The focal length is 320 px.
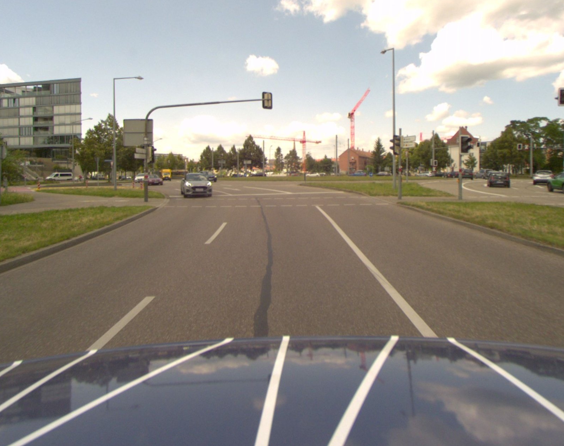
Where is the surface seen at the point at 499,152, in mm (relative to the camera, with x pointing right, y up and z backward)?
(46826, 15142, -66915)

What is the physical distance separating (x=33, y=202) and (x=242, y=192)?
42.9 ft

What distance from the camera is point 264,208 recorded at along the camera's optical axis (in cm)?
1459

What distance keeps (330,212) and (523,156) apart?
245ft

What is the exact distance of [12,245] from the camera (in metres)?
7.58

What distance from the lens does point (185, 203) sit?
723 inches

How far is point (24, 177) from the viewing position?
18.2 meters

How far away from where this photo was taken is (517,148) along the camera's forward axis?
6443cm

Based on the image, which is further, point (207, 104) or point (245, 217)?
point (207, 104)

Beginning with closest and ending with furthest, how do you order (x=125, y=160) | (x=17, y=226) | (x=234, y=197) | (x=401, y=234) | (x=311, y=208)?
(x=401, y=234) < (x=17, y=226) < (x=311, y=208) < (x=234, y=197) < (x=125, y=160)

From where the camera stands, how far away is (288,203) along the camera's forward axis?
16392 millimetres

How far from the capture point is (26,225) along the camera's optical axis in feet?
33.3

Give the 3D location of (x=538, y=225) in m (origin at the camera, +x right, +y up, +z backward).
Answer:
(6.51, -0.03, -8.14)

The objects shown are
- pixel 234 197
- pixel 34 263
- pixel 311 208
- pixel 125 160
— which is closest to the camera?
pixel 34 263

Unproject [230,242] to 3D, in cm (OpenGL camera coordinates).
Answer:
(-126, -44, -795)

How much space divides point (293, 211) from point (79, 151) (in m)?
54.7

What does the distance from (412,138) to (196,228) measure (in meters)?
27.7

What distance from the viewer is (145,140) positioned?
17.4 metres

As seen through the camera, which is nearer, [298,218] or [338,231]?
[338,231]

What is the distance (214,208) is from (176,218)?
3.61 metres

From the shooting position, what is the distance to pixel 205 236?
872 cm

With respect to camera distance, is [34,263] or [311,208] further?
[311,208]

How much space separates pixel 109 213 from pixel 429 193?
17.0 m
